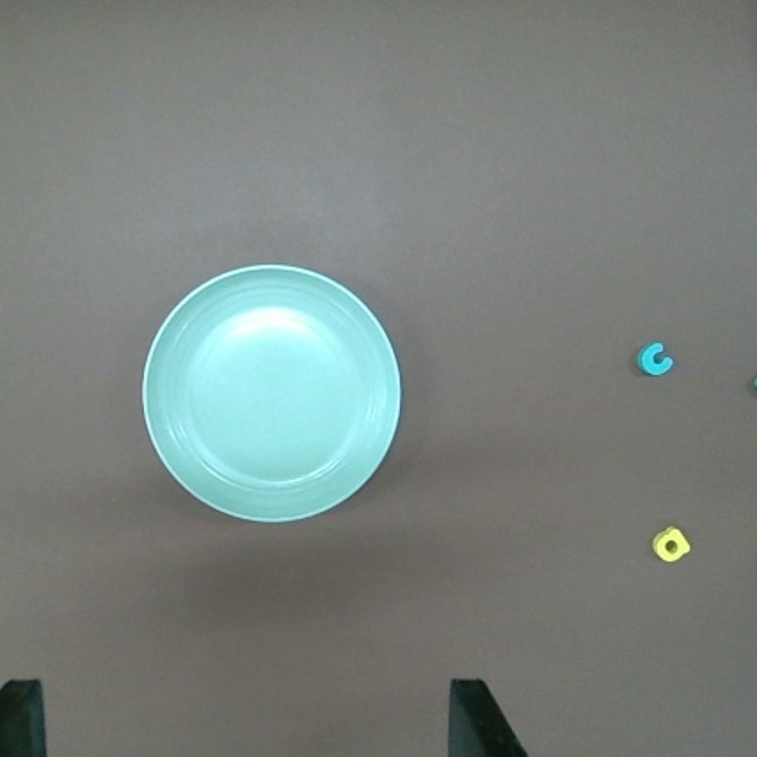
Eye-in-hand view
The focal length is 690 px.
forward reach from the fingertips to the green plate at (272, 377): 15 in
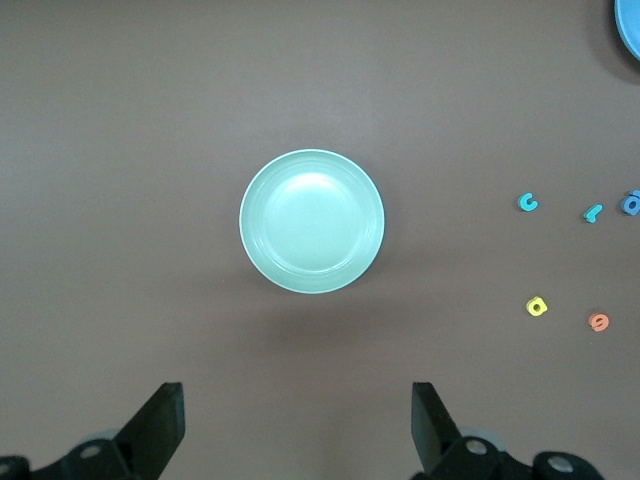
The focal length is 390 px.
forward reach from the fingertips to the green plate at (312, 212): 15 in
